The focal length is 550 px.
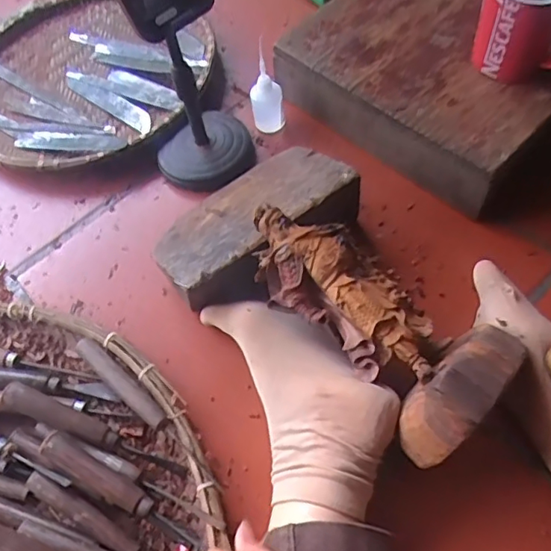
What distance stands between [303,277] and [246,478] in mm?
179

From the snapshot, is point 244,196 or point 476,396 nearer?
point 476,396

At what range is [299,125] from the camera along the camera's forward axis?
682 millimetres

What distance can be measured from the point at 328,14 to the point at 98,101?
31.0 cm

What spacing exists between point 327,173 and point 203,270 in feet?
0.51

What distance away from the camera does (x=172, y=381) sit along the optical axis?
53.0cm

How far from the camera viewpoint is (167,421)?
18.74 inches

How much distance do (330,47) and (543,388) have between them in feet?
1.39

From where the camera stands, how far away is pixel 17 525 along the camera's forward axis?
17.66 inches

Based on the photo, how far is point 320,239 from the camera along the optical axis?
460mm

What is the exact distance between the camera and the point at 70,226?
2.041 feet

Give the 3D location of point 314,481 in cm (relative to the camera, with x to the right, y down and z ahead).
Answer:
(2.9, 15.1, 40.8)

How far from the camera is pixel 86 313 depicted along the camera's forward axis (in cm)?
56.4

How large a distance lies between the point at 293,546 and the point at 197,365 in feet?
0.66

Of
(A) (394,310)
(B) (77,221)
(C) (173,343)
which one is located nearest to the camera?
(A) (394,310)

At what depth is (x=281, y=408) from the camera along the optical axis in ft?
1.49

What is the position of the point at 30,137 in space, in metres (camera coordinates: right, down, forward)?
(-0.304, -0.171, 0.688)

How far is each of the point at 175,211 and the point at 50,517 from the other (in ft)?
1.07

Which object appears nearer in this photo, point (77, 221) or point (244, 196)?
point (244, 196)

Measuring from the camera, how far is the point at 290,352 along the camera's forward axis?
0.46 m

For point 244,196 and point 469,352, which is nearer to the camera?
point 469,352

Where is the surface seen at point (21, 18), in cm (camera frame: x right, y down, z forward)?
(-37.2, -37.6, 81.1)

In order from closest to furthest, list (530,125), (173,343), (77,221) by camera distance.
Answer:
(173,343)
(77,221)
(530,125)
